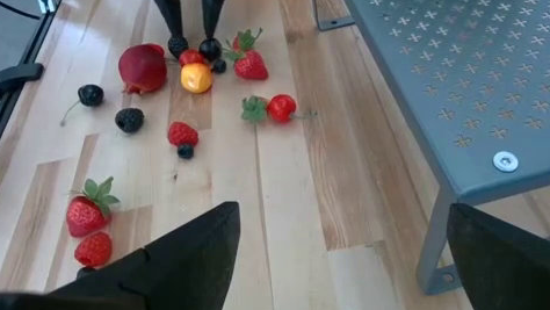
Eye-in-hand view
Which has the larger distance to the camera, pixel (327, 83) or pixel (153, 266)? Answer in JSON. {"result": "pixel (327, 83)"}
Looking at this photo, what's the depth of pixel (327, 151) in cm? Answer in JSON. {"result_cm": 32.9}
Depth to pixel (106, 99), please. Use cm. Answer in JSON. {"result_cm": 42.8}
Give me the range from the camera to pixel (480, 150). Use cm. Answer in JSON. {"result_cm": 15.1}
What's the distance from my viewpoint to pixel (297, 302) in cm? Answer in JSON. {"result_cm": 25.9}
What's the distance to pixel (535, 73) from the camera position in cm? Answer in JSON. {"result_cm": 16.6}
Estimate how far pixel (327, 83) lies from pixel (535, 73) in the physical scene. Use cm. Answer in JSON. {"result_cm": 22.6}
